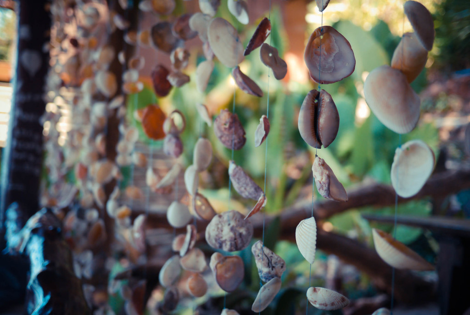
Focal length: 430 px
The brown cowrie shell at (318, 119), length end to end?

4.0cm

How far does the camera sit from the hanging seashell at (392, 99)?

31.1cm

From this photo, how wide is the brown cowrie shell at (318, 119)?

2.9cm

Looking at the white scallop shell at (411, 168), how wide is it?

3.0cm

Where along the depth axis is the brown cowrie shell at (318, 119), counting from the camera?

30.6cm

